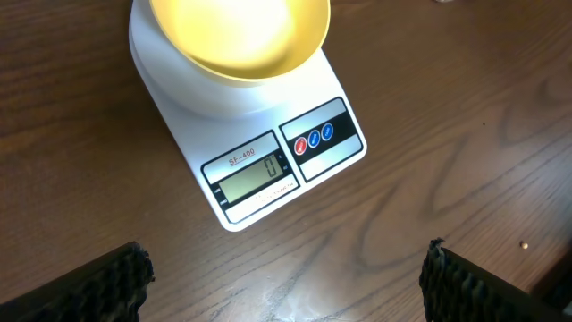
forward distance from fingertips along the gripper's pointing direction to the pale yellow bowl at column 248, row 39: 7 inches.
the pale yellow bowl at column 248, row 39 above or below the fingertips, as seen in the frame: Above.
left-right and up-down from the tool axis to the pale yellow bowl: Left 1 inch and up 2 inches.
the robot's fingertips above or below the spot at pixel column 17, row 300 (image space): Above.
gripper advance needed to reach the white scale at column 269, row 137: 6 inches.
